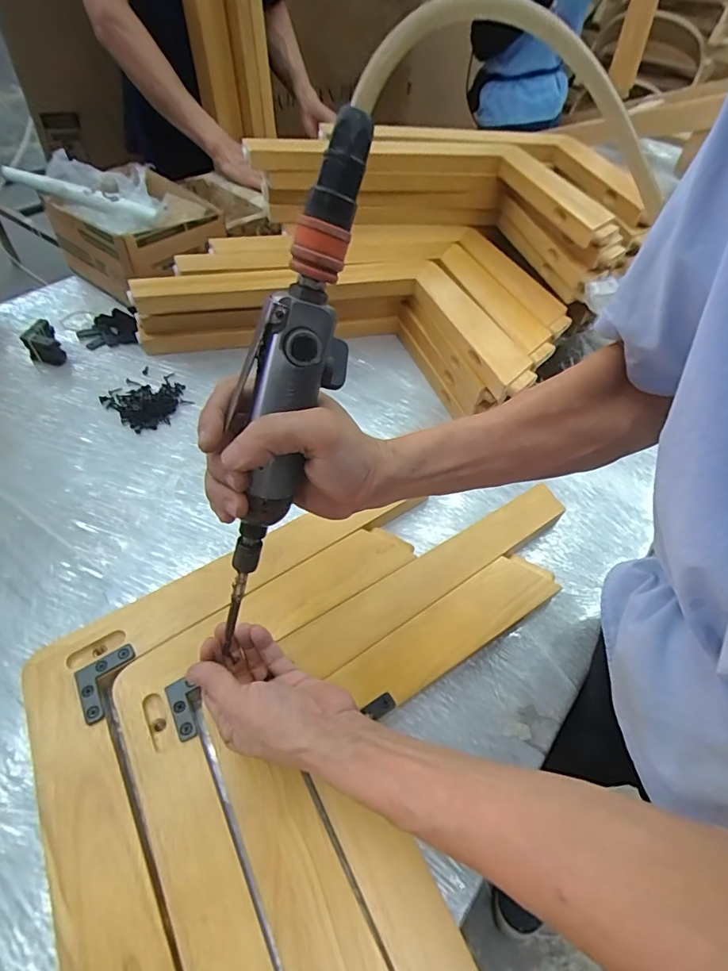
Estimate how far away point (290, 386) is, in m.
0.269
